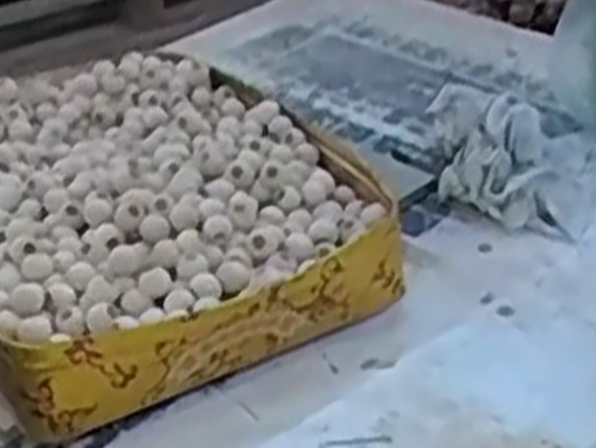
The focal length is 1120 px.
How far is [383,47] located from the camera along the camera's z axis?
1125mm

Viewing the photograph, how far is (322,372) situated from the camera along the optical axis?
2.267 feet

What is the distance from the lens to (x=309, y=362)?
2.292ft

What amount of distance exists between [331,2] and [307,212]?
507 millimetres

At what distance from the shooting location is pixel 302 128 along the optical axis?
83.4 cm

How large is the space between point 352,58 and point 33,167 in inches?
15.78

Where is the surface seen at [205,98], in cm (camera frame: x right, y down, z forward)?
(-7.3, -9.9, 88.7)

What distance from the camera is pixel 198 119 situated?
843 mm

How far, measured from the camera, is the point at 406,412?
2.149ft

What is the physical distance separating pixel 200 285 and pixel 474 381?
0.576 feet

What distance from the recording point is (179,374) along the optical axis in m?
0.656

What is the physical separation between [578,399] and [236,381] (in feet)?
0.677

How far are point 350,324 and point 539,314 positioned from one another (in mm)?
127

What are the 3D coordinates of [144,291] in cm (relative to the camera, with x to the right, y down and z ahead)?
(-9.0, 4.0, 65.5)

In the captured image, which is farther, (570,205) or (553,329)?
(570,205)

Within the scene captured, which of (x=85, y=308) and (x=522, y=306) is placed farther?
(x=522, y=306)

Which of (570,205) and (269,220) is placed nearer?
(269,220)

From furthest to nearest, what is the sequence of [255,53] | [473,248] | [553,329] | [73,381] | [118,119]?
[255,53] → [118,119] → [473,248] → [553,329] → [73,381]

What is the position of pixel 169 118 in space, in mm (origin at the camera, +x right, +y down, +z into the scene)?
(-99, -82, 867)

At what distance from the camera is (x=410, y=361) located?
2.270 feet

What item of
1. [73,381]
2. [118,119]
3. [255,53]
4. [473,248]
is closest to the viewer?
[73,381]

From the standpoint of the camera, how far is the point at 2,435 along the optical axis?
2.132ft

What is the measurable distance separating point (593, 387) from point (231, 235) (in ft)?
0.786
